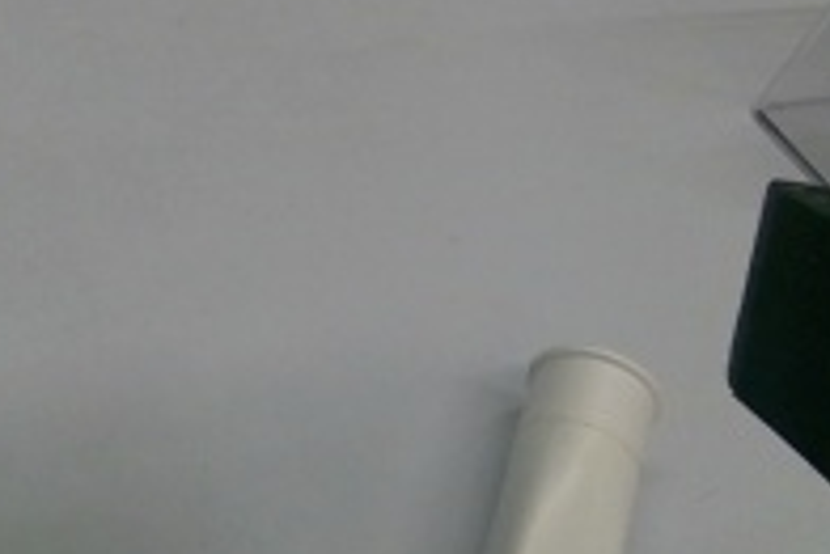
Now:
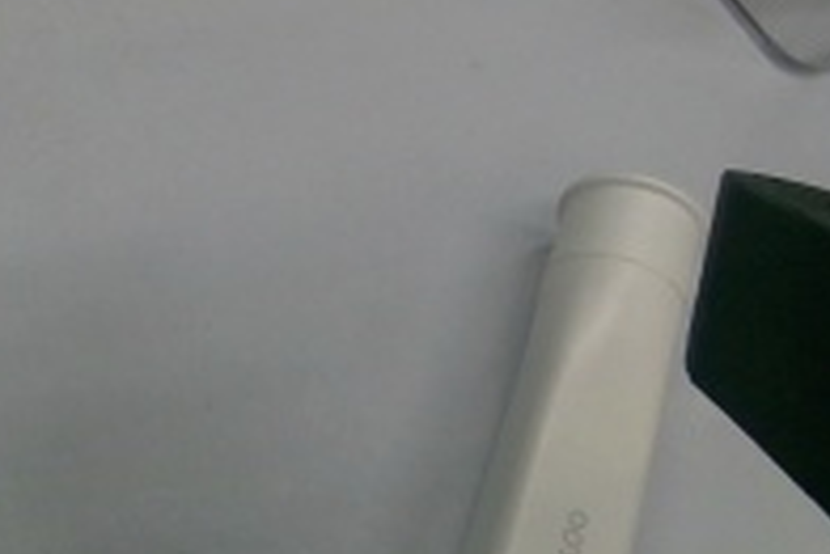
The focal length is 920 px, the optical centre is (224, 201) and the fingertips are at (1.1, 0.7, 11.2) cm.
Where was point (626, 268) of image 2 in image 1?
[589, 433]
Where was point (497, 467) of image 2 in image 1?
out of view
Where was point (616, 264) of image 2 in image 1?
[580, 429]
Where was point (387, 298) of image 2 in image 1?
[370, 451]
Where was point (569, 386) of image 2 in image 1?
[537, 541]
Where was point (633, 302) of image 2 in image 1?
[594, 465]
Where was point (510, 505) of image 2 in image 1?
out of view
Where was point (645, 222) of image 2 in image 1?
[607, 392]
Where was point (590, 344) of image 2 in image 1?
[557, 502]
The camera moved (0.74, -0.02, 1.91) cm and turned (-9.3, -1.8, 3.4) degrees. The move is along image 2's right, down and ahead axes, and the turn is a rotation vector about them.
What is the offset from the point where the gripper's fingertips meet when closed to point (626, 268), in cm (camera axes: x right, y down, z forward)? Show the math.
In image 1: (589, 433)
Lens distortion: small, but the parallax is too slight for a reliable depth
Depth ~ 15.5 cm
Right of the camera = (x - centre x) * depth / focal length = (626 - 224) * 15.5 / 920 = 6.8 cm
Down from the camera = (y - centre y) * depth / focal length = (268 - 201) * 15.5 / 920 = 1.1 cm
From the fingertips = (right, down, depth) - fingertips = (6.8, 1.1, 15.5) - (1.1, 0.7, 11.2) = (5.7, 0.4, 4.3) cm
Would closing now pinch that exact spot? no
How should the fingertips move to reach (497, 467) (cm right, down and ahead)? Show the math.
In image 1: out of view, so can't triangulate
Depth ~ 14.7 cm
Right of the camera = (x - centre x) * depth / focal length = (497 - 224) * 14.7 / 920 = 4.4 cm
Down from the camera = (y - centre y) * depth / focal length = (467 - 201) * 14.7 / 920 = 4.3 cm
From the fingertips = (right, down, depth) - fingertips = (4.4, 4.3, 14.7) - (1.1, 0.7, 11.2) = (3.3, 3.6, 3.5) cm
Would closing now pinch that exact spot? no
